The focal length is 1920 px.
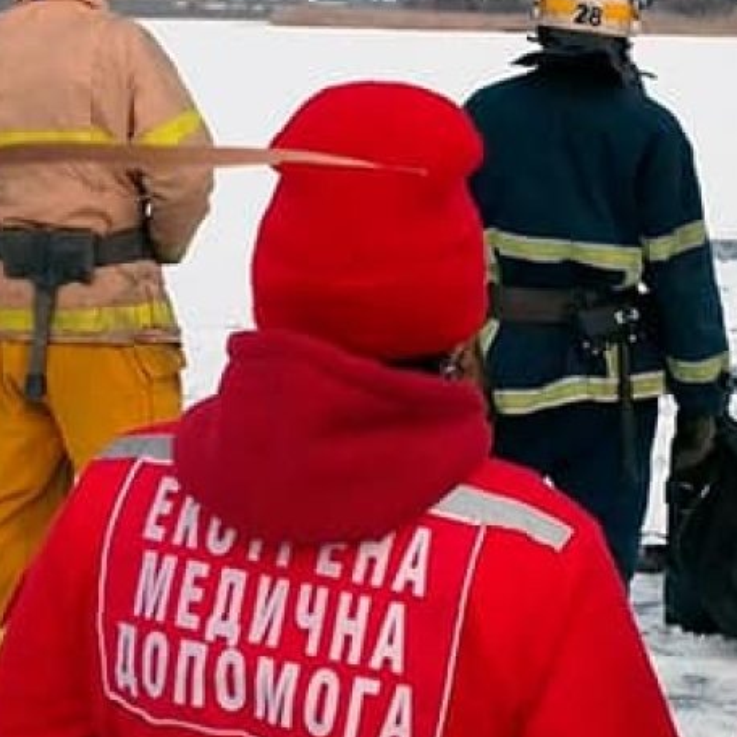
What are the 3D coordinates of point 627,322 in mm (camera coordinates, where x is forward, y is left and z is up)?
(4434, -601, 106)

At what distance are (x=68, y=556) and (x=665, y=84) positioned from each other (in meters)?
26.8

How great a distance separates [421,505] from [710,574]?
3.53 m

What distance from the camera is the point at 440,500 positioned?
5.68ft

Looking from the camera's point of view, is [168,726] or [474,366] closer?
[168,726]

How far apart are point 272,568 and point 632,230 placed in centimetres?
278

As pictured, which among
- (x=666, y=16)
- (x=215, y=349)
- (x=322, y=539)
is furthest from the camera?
(x=666, y=16)

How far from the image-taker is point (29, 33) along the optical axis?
4311 millimetres

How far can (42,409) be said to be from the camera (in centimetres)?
455

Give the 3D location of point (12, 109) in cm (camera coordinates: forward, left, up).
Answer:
(429, 79, 58)

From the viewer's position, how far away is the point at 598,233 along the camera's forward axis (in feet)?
14.3

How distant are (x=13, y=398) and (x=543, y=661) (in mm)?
2998

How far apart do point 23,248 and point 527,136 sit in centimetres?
117

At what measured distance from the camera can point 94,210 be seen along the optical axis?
4.39 metres

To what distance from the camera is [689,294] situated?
4410 millimetres

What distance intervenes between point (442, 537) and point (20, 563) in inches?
121

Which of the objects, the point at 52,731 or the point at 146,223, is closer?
the point at 52,731

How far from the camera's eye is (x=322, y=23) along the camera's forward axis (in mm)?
54813

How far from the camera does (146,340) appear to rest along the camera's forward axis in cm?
446

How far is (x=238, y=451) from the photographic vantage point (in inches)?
67.7

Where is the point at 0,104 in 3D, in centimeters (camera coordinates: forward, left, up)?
(430, 81, 59)

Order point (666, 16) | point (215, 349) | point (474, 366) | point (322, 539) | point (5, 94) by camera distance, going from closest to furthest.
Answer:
point (322, 539)
point (474, 366)
point (5, 94)
point (215, 349)
point (666, 16)

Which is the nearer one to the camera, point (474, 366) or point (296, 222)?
point (296, 222)
